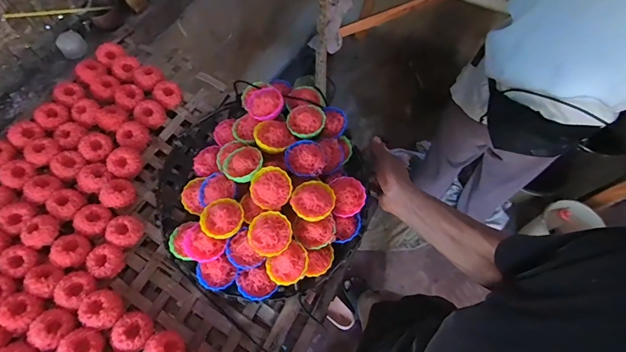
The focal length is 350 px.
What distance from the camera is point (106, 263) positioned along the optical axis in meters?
0.513

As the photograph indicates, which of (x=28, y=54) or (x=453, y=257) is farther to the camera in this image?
(x=28, y=54)

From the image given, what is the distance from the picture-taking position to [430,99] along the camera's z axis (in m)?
1.898

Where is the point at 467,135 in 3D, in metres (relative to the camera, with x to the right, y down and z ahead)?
(0.487, -0.127, 1.093)

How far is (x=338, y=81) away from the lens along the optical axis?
6.516 ft

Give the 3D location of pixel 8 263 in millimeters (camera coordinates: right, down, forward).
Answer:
(-442, 128, 504)

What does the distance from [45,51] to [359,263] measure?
4.146 feet

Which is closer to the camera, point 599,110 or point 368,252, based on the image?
point 599,110

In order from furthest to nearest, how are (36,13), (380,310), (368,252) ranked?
(368,252) > (36,13) > (380,310)

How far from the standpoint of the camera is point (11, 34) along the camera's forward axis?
0.758 metres

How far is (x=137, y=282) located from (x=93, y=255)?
7.6 centimetres

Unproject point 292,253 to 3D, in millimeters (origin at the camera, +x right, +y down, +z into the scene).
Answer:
(-28, 107, 479)

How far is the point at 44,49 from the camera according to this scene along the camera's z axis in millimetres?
832

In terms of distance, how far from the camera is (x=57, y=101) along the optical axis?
2.078ft

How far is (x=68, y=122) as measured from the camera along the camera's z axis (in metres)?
0.618

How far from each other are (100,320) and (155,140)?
11.97 inches

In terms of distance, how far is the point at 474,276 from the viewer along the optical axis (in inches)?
19.38

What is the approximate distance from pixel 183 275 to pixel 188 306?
0.153 ft

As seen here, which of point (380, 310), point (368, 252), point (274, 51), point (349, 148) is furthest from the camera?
point (274, 51)

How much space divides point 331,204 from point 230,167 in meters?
0.166

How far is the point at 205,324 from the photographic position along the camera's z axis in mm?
512

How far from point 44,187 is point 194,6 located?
0.760 m

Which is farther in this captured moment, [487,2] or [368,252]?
[368,252]
